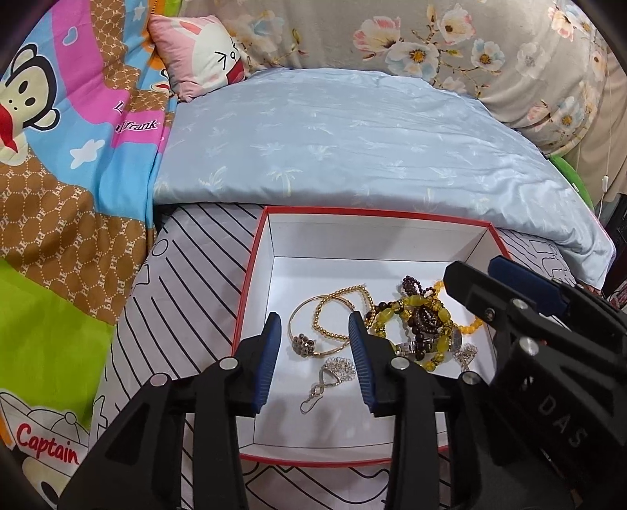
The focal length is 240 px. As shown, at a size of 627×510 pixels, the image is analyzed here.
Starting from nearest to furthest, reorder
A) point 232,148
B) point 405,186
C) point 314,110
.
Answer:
1. point 405,186
2. point 232,148
3. point 314,110

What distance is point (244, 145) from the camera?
0.324 meters

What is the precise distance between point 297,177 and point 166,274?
0.184 meters

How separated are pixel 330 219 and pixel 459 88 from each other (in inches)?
41.81

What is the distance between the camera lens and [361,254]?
0.238 meters

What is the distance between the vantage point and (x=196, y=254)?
0.241 metres

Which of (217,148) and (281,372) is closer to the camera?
(281,372)

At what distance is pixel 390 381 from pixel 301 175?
9.93 inches

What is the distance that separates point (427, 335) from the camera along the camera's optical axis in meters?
0.179

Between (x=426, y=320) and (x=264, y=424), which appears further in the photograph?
(x=426, y=320)

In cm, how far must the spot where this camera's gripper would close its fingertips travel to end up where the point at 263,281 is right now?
8.0

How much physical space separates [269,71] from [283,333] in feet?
3.057

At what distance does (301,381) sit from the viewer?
16.7cm

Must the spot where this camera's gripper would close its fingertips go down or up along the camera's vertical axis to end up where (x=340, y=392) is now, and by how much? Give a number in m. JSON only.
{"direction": "down", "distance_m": 0.070}

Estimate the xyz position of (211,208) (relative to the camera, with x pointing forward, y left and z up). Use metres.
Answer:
(0.286, 0.132, 0.059)

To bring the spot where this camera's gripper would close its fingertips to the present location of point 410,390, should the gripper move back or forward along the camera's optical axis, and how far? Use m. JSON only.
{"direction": "back", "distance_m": 0.070}

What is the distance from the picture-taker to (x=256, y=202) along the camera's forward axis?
27.7cm

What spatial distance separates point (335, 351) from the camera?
18.3cm

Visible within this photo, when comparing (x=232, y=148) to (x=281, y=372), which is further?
(x=232, y=148)

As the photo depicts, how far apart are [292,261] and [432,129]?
0.459 m

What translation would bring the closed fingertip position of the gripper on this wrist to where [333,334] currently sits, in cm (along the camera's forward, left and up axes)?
(5.7, -1.6, -3.0)

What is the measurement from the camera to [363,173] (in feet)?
0.945

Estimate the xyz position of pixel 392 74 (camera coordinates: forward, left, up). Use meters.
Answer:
(0.744, -0.324, 0.738)

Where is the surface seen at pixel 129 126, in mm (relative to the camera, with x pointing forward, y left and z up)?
(296, 335, 233)

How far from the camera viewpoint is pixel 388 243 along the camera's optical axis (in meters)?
0.227

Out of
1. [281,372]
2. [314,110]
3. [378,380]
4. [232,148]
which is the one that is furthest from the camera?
[314,110]

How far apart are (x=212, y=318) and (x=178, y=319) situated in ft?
0.116
